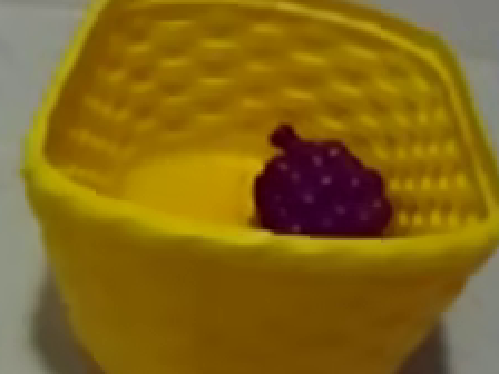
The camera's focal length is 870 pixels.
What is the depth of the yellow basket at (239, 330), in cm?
31.3
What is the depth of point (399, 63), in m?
0.439
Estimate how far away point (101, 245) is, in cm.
27.9
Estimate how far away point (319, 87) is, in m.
0.462
